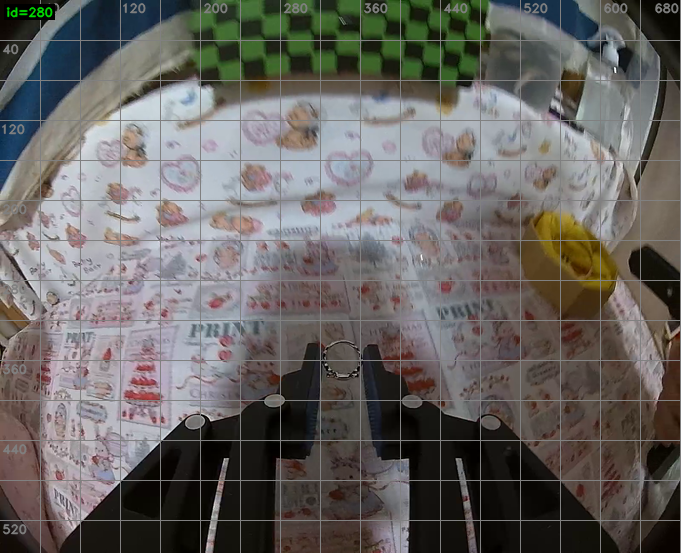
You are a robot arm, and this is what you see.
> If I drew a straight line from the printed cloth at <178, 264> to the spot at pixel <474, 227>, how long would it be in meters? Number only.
0.292
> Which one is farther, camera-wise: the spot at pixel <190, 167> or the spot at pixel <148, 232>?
spot at pixel <148, 232>
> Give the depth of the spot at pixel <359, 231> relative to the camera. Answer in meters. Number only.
0.230
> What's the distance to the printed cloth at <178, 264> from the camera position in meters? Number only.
0.202
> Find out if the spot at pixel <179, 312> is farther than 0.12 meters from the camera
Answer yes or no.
yes
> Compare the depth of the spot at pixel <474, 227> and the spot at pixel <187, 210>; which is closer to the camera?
spot at pixel <187, 210>
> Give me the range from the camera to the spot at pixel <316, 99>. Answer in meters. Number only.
0.141
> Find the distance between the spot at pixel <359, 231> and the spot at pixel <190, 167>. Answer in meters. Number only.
0.153
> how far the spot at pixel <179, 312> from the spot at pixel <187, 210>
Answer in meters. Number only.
0.087
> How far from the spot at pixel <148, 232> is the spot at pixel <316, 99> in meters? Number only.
0.192
